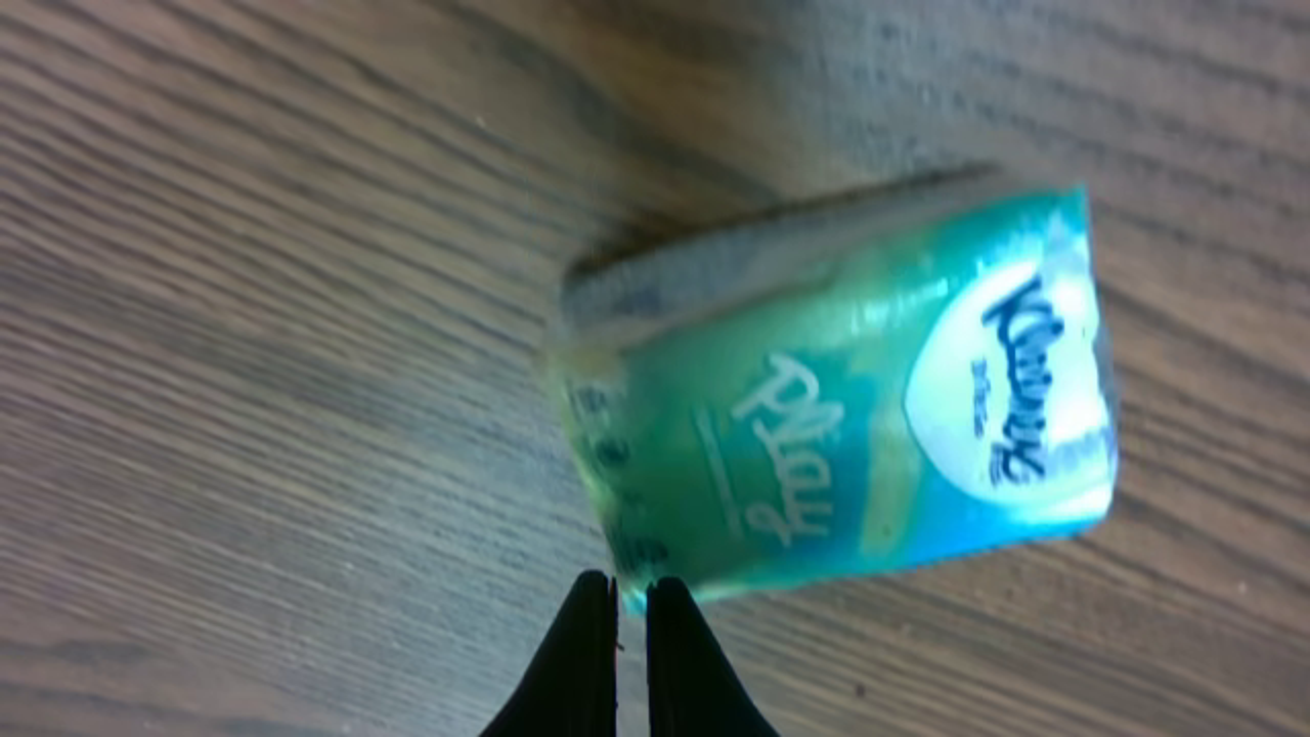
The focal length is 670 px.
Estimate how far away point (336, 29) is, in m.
0.102
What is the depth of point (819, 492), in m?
0.091
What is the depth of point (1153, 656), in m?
0.133
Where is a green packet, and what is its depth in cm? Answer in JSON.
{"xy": [830, 385], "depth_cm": 8.6}
